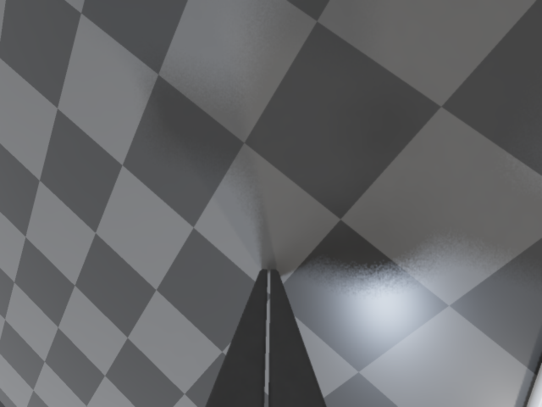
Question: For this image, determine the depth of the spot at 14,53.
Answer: 137 mm

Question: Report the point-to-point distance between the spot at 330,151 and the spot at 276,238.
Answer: 40 mm

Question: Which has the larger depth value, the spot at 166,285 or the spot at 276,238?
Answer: the spot at 166,285

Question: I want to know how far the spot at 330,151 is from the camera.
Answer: 94 mm

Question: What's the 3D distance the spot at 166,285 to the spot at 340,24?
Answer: 133 mm

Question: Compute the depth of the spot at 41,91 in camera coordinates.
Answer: 137 mm

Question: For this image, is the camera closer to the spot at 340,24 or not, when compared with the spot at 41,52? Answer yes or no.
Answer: yes

